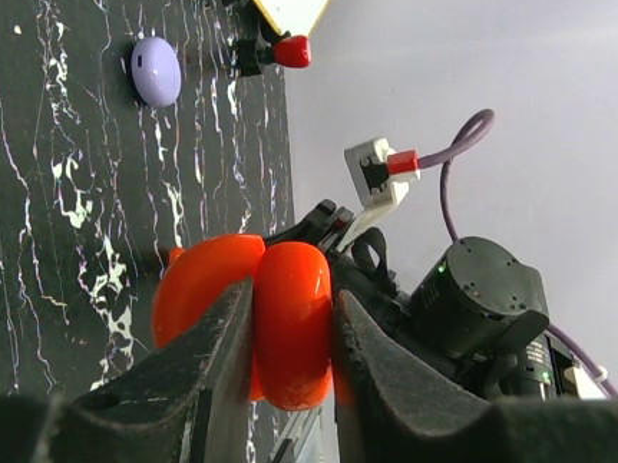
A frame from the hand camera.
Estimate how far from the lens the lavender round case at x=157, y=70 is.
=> The lavender round case at x=157, y=70 sits about 38.4 centimetres away.
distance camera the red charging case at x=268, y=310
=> 13.6 centimetres from the camera.
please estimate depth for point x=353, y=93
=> About 83.5 centimetres.
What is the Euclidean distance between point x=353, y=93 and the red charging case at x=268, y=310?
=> My estimate is 73.7 centimetres.
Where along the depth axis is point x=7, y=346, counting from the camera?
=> It's 26.2 centimetres away.
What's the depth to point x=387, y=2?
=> Roughly 80.9 centimetres.
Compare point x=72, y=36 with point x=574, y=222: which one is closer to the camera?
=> Point x=72, y=36 is the nearer one.
